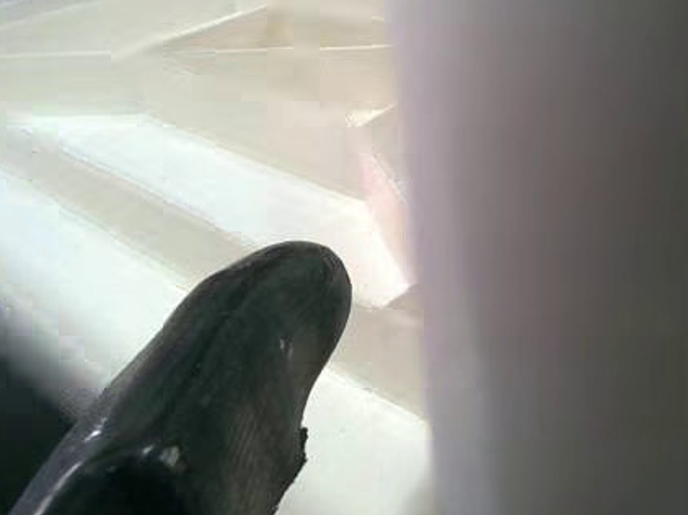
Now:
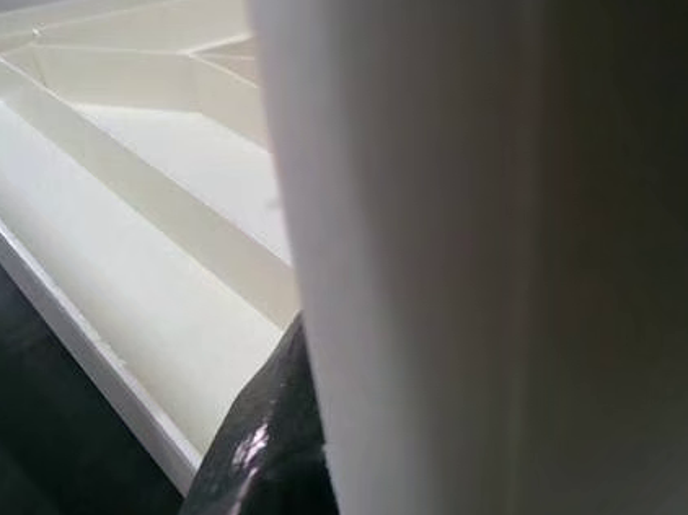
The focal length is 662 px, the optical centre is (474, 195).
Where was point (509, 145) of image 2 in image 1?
moved
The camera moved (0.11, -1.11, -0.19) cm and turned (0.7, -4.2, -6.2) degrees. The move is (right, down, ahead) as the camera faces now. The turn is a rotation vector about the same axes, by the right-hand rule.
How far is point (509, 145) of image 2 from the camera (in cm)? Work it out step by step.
Same point in image 1: it moved, so can't triangulate
Depth by eye ≈ 5.1 cm
